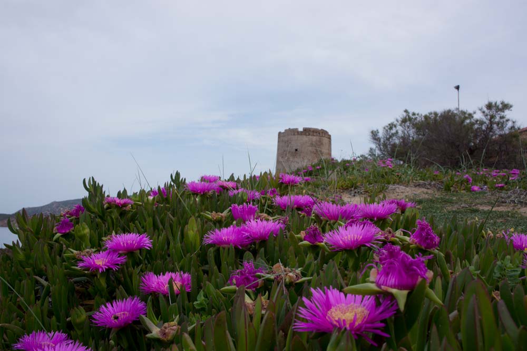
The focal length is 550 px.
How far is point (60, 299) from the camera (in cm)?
59.5
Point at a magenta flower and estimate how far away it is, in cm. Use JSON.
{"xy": [343, 313], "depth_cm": 48.7}
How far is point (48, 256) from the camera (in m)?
0.64
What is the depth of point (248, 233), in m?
0.59
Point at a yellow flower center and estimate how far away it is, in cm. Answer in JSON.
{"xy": [348, 313], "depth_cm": 48.6}
